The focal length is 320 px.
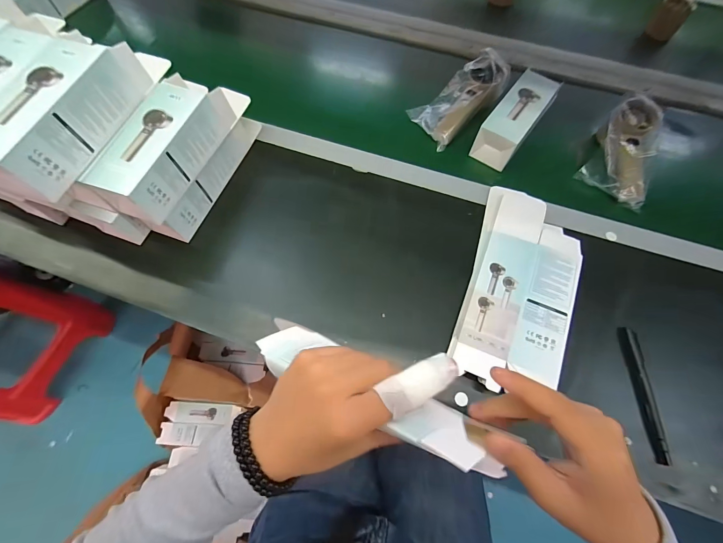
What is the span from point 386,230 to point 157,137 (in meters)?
0.307

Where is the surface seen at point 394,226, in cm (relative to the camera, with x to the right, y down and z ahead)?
(4.8, -6.6, 47.5)

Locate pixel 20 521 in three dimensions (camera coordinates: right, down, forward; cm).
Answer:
(-135.7, 99.4, 128.1)

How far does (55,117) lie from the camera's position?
0.309 meters

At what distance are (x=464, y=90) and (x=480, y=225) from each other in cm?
24.7

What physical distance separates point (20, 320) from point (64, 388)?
1.200 ft

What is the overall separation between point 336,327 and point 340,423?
28.2cm

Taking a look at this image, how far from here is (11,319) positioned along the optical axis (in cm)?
114.3

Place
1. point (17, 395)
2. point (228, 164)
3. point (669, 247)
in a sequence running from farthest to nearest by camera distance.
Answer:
point (17, 395) > point (669, 247) > point (228, 164)

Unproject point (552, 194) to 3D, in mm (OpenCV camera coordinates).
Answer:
(366, -147, 618)

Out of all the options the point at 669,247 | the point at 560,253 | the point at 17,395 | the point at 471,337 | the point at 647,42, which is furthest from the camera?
the point at 17,395

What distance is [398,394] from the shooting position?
0.181 meters

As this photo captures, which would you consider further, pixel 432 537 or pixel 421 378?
pixel 432 537

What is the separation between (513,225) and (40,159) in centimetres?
52.9

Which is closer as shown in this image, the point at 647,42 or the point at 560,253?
the point at 560,253

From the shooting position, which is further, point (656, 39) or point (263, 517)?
point (656, 39)

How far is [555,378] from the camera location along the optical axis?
0.359 meters

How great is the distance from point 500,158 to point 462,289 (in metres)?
0.223

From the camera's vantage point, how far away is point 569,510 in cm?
19.2

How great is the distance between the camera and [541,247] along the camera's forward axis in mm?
425

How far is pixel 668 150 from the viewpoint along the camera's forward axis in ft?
1.896

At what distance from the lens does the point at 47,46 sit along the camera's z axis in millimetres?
342

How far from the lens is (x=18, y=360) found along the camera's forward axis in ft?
3.906
